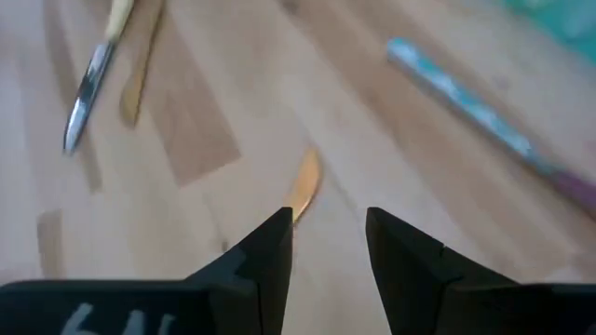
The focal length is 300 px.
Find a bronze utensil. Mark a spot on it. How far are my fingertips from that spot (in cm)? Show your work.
Where the fingertips would meet: pixel (332, 220), depth ~ 10.9 cm
Bronze utensil: pixel (303, 182), depth ~ 19.9 cm
Forward = object depth - fingertip depth = 19.9 - 10.9 = 9.0 cm
Right of the fingertips ~ -1.0 cm
Down from the fingertips ~ -1.0 cm
Total distance = sqrt(forward**2 + right**2 + down**2) = sqrt(9.0**2 + (-1.0)**2 + (-1.0)**2) = 9.1 cm
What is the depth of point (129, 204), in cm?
20.6
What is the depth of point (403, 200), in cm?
18.6
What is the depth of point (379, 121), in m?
0.216
